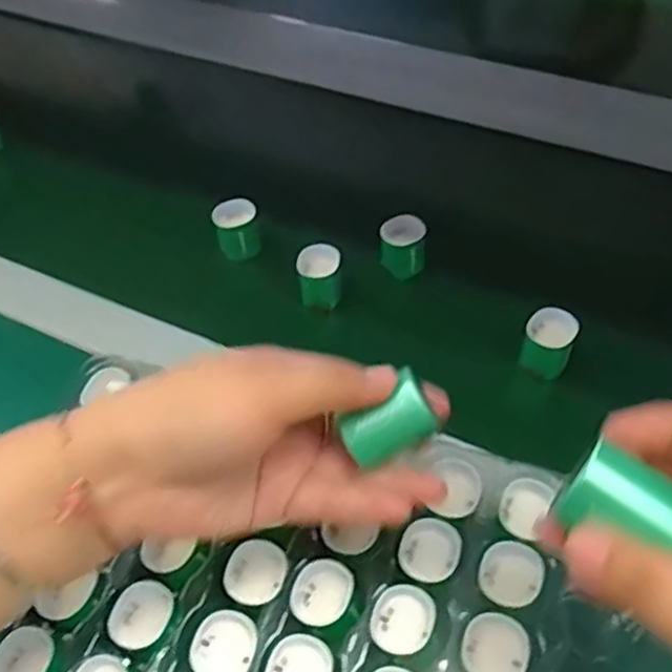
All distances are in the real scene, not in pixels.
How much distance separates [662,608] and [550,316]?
26.7cm

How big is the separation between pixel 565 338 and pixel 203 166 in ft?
3.472

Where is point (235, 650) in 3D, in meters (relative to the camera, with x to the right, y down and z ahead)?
(-0.046, 0.145, 0.328)

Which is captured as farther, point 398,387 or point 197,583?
point 197,583

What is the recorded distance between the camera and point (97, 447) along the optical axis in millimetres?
261

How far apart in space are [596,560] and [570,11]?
91.1 centimetres

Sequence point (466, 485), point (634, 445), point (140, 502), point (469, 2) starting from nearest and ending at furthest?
point (634, 445)
point (140, 502)
point (466, 485)
point (469, 2)

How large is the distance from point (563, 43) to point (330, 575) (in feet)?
2.901

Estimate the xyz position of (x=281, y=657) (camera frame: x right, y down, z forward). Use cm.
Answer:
(-2.5, 14.7, 32.5)

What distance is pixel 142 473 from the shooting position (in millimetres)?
265

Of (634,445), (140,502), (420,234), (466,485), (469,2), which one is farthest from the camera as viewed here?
(469,2)

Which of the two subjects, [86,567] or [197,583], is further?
[197,583]

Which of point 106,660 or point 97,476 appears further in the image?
point 106,660

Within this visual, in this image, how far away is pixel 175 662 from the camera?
319 mm

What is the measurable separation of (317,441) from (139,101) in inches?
49.23

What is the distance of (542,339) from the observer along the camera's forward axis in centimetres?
44.2

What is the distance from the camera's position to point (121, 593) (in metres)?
0.339

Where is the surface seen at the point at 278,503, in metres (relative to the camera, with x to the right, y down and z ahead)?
(-0.024, 0.070, 0.300)

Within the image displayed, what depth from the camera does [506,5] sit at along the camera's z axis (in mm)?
907

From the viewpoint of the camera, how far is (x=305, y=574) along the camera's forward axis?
0.344m

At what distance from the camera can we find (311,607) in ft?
1.123

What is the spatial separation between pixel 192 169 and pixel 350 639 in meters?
1.136

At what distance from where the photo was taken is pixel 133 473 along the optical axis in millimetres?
264
